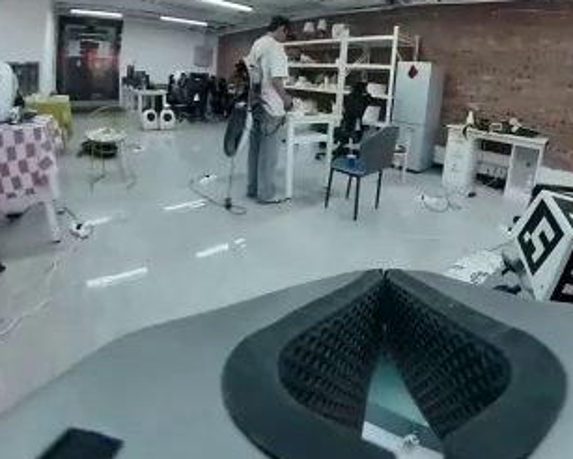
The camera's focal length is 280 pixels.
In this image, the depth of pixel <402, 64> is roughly 572 cm.
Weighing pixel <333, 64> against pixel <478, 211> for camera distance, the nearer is pixel <478, 211>.
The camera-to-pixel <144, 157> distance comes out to 684 cm.
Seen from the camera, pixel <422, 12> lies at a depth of 550 cm.
